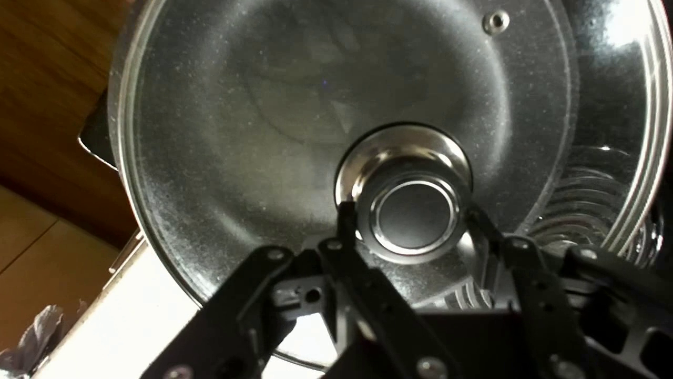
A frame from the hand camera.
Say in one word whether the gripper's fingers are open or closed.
Open

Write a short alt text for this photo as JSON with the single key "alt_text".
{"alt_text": "A black robotic gripper reaching for the round knob of a clear glass lid with a metal rim"}

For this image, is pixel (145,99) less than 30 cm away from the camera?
yes

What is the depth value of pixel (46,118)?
113.4 cm

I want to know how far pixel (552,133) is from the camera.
23.2 cm

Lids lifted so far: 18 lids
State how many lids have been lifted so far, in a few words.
18 lids

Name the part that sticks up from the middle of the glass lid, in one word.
Knob

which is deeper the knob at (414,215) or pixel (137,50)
pixel (137,50)

